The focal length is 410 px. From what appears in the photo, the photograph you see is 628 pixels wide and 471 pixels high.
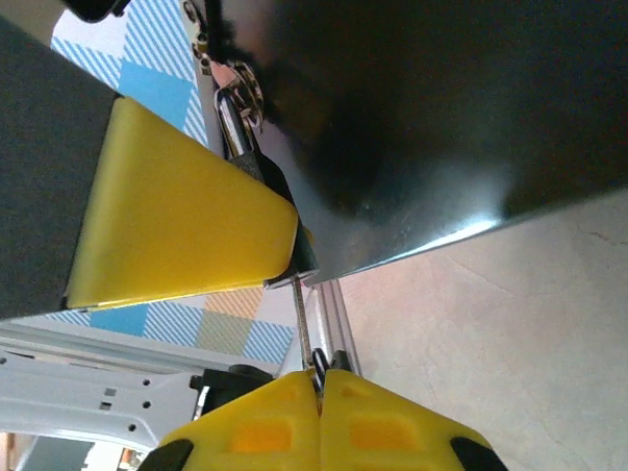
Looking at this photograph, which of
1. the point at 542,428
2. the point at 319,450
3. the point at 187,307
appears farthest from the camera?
the point at 187,307

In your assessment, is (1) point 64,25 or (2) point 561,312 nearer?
(2) point 561,312

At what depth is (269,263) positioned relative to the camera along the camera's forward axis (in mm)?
80

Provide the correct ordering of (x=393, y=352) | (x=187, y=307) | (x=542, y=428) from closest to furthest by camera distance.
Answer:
(x=542, y=428)
(x=393, y=352)
(x=187, y=307)

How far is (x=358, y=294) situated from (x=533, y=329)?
0.268m

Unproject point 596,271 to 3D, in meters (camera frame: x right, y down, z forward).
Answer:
(0.129, 0.016, 0.185)

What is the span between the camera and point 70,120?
0.061m

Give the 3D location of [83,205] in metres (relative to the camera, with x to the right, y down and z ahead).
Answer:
(-0.034, -0.004, 0.060)

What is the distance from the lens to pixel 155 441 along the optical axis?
31.4cm

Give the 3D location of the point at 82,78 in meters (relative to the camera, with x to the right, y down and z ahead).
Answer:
(-0.035, -0.024, 0.061)

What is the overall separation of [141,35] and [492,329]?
500mm

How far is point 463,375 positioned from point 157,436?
233 millimetres

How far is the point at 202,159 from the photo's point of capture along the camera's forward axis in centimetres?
6.9

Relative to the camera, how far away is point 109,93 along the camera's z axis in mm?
62

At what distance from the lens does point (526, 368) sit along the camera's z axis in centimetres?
20.9

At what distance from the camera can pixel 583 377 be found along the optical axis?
0.177m

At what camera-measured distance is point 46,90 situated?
0.060m

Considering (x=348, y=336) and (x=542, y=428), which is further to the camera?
(x=348, y=336)

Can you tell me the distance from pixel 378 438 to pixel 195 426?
32mm

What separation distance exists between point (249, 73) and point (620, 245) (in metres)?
0.175

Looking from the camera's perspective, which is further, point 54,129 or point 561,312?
point 561,312

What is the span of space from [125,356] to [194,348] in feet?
0.377

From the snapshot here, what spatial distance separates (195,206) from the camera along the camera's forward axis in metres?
0.069
